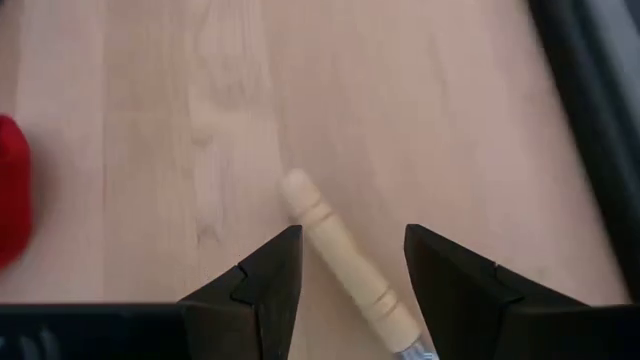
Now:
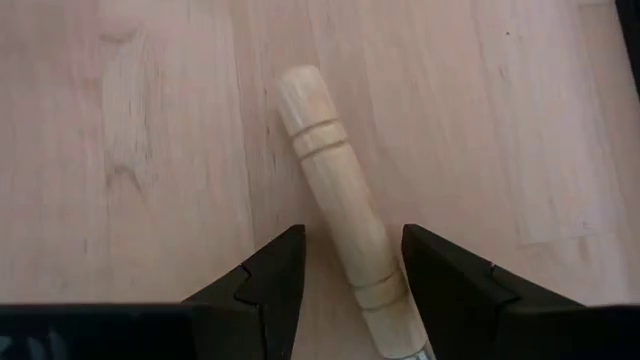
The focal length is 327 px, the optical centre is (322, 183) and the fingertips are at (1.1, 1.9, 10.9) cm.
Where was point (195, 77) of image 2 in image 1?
[253, 168]
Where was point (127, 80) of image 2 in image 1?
[209, 170]
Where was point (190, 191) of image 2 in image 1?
[251, 246]
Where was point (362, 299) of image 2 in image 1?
[368, 315]
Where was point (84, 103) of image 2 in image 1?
[182, 184]
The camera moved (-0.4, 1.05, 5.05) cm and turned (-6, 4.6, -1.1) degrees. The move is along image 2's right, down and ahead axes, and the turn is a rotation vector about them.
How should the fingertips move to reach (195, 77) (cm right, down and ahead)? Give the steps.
Same point in image 1: (253, 168)
Lens distortion: small
Corrected for the turn = (253, 168) rotated by (6, -4.6, 1.1) degrees = (225, 131)
Shift in y = 131 - 77 = 54 px
Pixels from centre = 131 - 183 = -52 px
Depth = (focal length · move down - pixels from centre · move ahead) / shift = (327 · 1.05 - (-52) · 5.05) / 54 = (343.35 - (-262.6)) / 54 = 605.95 / 54 = 11.2 cm
Right of the camera = (x - centre x) · depth / focal length = (195 - 322) · 11.2 / 327 = -4.3 cm
Down from the camera = (y - centre y) · depth / focal length = (77 - 183) · 11.2 / 327 = -3.6 cm
Offset = (right, down, depth) - fingertips = (-4.3, -3.6, 11.2) - (1.1, 1.9, 10.9) = (-5.4, -5.5, 0.3) cm
Between the fingers? no
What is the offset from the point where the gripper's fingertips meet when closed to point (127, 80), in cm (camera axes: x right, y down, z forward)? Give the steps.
Same point in image 1: (209, 170)
Lens distortion: small
Corrected for the turn = (209, 170) rotated by (6, -4.6, 1.1) degrees = (178, 132)
Shift in y = 132 - 80 = 52 px
Pixels from centre = 132 - 183 = -51 px
Depth = (focal length · move down - pixels from centre · move ahead) / shift = (327 · 1.05 - (-51) · 5.05) / 52 = (343.35 - (-257.55)) / 52 = 600.9 / 52 = 11.6 cm
Right of the camera = (x - centre x) · depth / focal length = (127 - 322) · 11.6 / 327 = -6.9 cm
Down from the camera = (y - centre y) · depth / focal length = (80 - 183) · 11.6 / 327 = -3.7 cm
Offset = (right, down, depth) - fingertips = (-6.9, -3.7, 11.6) - (1.1, 1.9, 10.9) = (-8.0, -5.6, 0.7) cm
Between the fingers? no
